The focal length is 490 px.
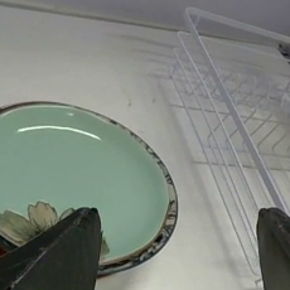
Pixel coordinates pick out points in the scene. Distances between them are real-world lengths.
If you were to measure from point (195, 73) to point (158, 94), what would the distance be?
11.6cm

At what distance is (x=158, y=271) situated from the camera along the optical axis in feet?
1.656

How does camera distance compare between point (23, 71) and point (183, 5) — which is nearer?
point (23, 71)

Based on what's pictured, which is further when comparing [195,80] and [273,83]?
[273,83]

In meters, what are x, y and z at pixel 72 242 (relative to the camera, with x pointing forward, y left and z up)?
(0.121, 0.017, -0.024)

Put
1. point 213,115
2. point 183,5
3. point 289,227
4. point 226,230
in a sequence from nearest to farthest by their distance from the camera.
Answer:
point 289,227 < point 226,230 < point 213,115 < point 183,5

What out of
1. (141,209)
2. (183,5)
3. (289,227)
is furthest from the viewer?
(183,5)

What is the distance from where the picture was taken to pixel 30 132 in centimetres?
52.4

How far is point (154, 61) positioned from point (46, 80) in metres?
0.208

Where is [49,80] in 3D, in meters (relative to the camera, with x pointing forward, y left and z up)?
(0.652, 0.120, 0.083)

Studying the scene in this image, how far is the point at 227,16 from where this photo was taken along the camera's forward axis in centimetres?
97.2

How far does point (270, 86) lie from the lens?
909 millimetres

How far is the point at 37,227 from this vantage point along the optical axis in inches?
17.38

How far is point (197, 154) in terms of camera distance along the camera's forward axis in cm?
67.2

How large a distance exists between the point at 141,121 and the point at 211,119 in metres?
0.129

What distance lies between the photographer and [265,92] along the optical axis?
0.883 meters

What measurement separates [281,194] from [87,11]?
17.10 inches

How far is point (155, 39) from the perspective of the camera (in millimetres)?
846

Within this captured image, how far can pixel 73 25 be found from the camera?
0.768 metres

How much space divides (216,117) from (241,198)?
0.526ft

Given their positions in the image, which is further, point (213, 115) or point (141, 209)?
point (213, 115)

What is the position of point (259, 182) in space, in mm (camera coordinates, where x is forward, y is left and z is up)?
(686, -162, -53)

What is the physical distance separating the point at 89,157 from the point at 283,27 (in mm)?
675
